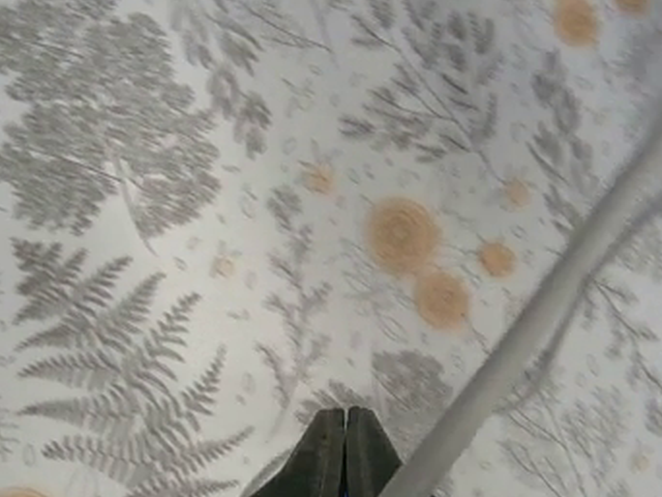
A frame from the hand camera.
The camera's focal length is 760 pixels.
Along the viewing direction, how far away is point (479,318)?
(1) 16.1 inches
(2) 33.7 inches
1
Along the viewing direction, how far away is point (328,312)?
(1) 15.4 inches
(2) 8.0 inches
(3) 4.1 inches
1
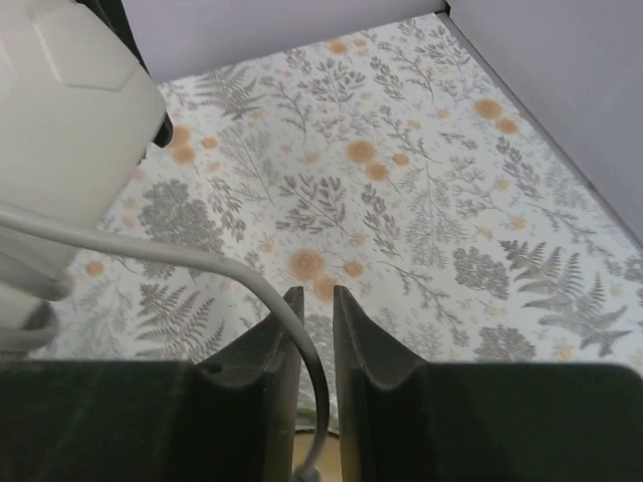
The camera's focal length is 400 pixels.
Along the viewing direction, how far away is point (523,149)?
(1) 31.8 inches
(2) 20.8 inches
2
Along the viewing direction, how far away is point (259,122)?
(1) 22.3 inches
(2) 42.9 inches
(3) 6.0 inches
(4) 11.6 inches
1
